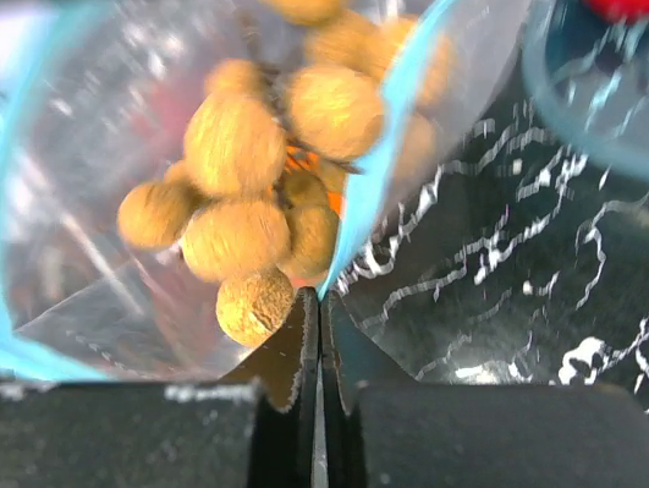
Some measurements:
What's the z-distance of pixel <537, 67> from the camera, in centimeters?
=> 29.0 cm
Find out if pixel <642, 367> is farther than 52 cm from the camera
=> No
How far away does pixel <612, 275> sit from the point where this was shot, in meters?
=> 0.328 m
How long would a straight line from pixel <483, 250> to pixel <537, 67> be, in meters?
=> 0.129 m
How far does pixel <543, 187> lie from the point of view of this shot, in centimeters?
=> 34.9 cm
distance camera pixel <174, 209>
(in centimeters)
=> 15.4 cm
